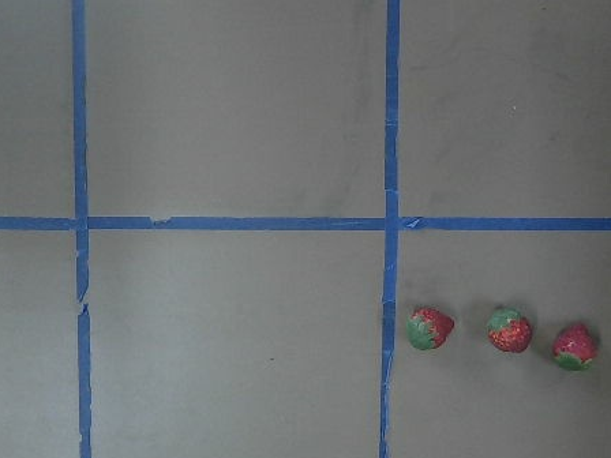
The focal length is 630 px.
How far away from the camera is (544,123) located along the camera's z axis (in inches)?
19.30

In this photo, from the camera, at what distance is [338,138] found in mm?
492

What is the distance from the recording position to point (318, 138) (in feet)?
1.62

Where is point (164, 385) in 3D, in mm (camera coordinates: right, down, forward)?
(-113, 125, 502)

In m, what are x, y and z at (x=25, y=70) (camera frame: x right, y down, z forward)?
(-0.216, -0.122, 0.492)

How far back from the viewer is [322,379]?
19.71 inches

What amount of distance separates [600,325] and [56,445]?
446mm

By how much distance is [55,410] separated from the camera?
504mm

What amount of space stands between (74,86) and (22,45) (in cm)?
5.0

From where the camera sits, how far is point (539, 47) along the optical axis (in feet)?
1.60

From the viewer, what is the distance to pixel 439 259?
0.50 meters

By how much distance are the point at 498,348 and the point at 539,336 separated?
3.3 cm

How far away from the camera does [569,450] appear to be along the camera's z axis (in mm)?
502

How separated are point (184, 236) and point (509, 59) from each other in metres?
0.28

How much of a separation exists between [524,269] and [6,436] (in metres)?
0.44

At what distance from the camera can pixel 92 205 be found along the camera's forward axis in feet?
1.63

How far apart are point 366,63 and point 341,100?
3.3 centimetres

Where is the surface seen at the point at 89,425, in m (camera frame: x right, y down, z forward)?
(-0.175, 0.160, 0.504)
